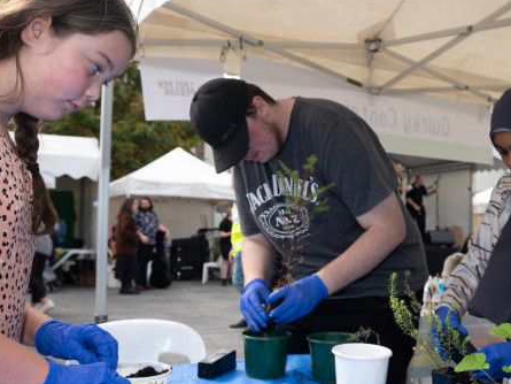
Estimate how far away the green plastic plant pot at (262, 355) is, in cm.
154.5
